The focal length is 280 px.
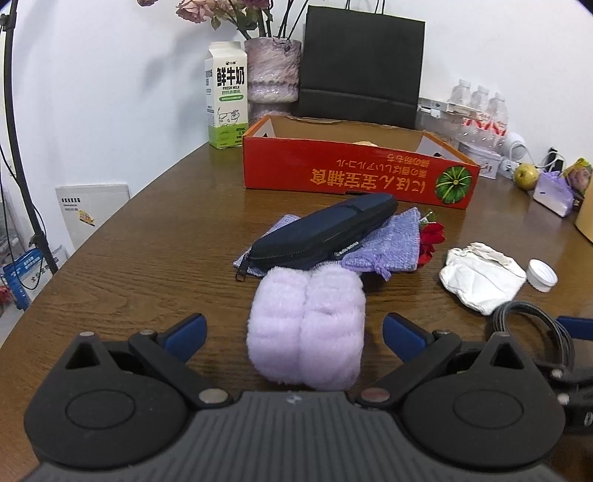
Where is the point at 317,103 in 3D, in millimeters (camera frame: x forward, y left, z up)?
(530, -47, 304)

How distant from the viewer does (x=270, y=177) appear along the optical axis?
0.347 meters

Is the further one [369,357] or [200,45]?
[200,45]

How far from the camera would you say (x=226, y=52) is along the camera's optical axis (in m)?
0.443

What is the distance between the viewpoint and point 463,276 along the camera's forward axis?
0.694ft

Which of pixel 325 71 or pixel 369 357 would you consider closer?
pixel 369 357

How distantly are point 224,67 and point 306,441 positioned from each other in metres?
0.578

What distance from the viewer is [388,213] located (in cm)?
22.2

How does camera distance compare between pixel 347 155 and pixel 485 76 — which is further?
pixel 485 76

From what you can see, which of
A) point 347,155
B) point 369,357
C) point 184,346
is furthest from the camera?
point 347,155

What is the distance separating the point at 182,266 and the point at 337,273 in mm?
141

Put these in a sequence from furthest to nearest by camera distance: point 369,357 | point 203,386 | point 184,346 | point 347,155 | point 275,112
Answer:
point 275,112
point 347,155
point 369,357
point 184,346
point 203,386

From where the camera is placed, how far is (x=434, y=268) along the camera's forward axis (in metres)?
0.235

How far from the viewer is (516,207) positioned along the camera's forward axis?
406 mm

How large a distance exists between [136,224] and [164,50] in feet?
1.974

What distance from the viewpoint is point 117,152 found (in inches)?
28.49

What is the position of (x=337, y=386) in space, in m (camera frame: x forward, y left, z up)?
(0.119, -0.020, -0.066)

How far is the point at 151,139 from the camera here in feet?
2.296

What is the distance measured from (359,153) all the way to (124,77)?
2.457 ft

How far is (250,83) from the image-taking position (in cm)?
50.1

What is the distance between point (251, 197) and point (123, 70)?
0.681 meters

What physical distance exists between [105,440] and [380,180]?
14.23 inches

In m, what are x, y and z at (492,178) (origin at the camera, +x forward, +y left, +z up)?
(0.540, -0.486, 0.171)
